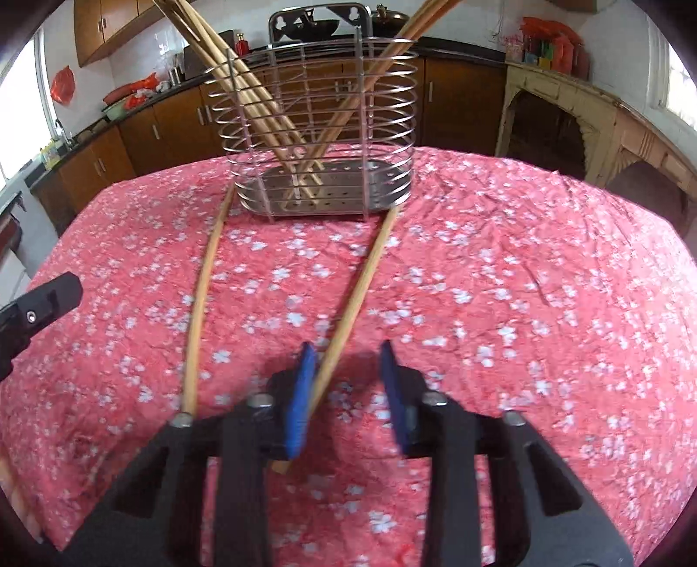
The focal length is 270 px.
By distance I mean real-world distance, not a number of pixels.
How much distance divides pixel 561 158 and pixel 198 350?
50.07 inches

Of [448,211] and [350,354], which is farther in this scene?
[448,211]

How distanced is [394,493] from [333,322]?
0.302 ft

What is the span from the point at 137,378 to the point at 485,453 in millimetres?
182

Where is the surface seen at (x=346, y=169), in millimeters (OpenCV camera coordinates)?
(-1, -108, 234)

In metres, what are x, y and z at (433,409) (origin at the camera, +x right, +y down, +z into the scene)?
(0.026, 0.038, 0.072)

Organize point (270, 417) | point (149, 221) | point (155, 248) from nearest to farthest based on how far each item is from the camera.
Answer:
point (270, 417) < point (155, 248) < point (149, 221)

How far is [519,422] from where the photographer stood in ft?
0.203

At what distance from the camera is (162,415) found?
0.352ft

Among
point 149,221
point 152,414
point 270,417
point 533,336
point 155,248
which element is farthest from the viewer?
point 149,221

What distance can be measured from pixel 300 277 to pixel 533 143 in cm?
120.6

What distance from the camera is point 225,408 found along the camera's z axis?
0.113 meters

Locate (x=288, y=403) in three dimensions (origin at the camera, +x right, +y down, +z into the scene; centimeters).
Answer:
(-1.9, 3.8, 7.8)

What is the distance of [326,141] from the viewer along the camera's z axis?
6.49 inches

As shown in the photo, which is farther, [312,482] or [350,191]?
[350,191]

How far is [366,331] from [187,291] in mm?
125

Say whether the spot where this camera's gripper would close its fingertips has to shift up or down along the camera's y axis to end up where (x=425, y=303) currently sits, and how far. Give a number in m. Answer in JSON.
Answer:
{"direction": "up", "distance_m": 0.026}

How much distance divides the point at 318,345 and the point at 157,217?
9.50 inches

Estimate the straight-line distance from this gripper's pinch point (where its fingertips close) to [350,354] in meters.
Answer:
0.002

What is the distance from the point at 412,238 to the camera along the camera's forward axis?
184 mm

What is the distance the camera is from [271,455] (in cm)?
6.3

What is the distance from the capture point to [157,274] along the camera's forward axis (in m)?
0.176

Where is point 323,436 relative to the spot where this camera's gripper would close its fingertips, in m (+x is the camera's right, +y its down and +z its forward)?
(-0.012, 0.031, -0.024)

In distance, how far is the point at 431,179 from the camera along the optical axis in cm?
23.9

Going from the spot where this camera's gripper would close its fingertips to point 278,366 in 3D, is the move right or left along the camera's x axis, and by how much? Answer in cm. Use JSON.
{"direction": "left", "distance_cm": 3.6}

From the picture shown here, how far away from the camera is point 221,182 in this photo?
0.263 metres

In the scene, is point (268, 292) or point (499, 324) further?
point (268, 292)
